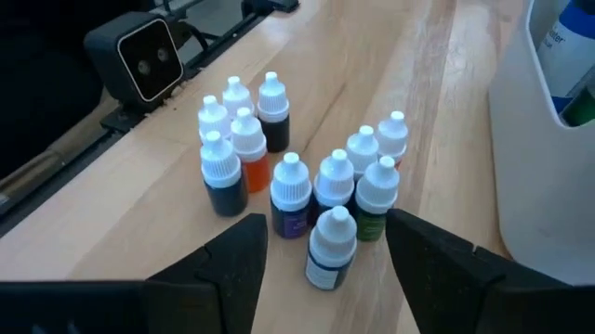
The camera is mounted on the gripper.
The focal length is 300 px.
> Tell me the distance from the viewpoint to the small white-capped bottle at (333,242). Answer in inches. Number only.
4.1
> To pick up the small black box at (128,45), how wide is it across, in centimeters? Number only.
5.1
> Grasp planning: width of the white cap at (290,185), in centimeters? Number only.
1.6
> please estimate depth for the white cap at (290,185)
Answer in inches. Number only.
4.7
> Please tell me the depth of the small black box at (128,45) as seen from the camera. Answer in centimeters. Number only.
17.7
